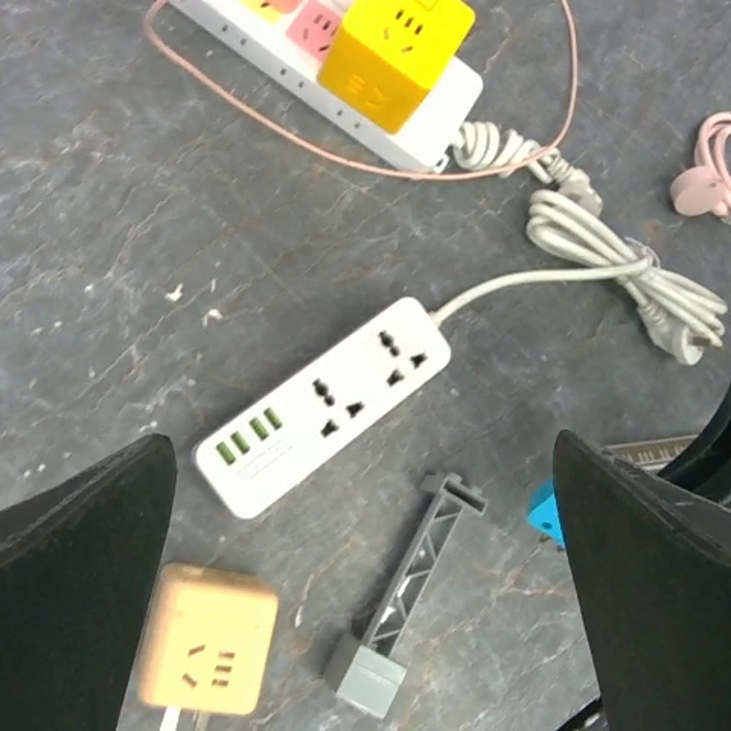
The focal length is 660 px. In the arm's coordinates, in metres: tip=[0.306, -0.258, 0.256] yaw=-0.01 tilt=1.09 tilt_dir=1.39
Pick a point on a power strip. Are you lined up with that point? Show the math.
Power strip: pixel (262, 453)
Going straight down, the gripper lands at: (242, 471)
Error right in the picture ≈ 0.011 m
Error up in the picture ≈ 0.009 m
Picture right, in the arm's axes = (cos(yaw), sin(yaw)) = (cos(-0.01), sin(-0.01)) = (1.000, -0.010)
Picture up, in the arm's axes = (-sin(yaw), cos(yaw)) = (0.010, 1.000)
Move = error right × picture right + error up × picture up = 0.011 × (1.000, -0.010) + 0.009 × (0.010, 1.000) = (0.011, 0.009) m
New position = tip + move = (0.306, -0.258) + (0.011, 0.009) = (0.317, -0.249) m
Distance to move = √(0.011² + 0.009²) = 0.014 m
Lined up (within 0.02 m)? 0.014 < 0.02, so yes
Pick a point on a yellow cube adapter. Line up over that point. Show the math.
Yellow cube adapter: pixel (398, 41)
Going straight down, the gripper lands at: (242, 471)
Error right in the picture ≈ 0.067 m
Error up in the picture ≈ 0.222 m
Picture right, in the arm's axes = (cos(yaw), sin(yaw)) = (cos(-0.01), sin(-0.01)) = (1.000, -0.010)
Picture up, in the arm's axes = (-sin(yaw), cos(yaw)) = (0.010, 1.000)
Move = error right × picture right + error up × picture up = 0.067 × (1.000, -0.010) + 0.222 × (0.010, 1.000) = (0.069, 0.221) m
New position = tip + move = (0.306, -0.258) + (0.069, 0.221) = (0.375, -0.037) m
Distance to move = √(0.069² + 0.221²) = 0.232 m
Already lined up (within 0.02 m)? 0.232 ≥ 0.02, so no
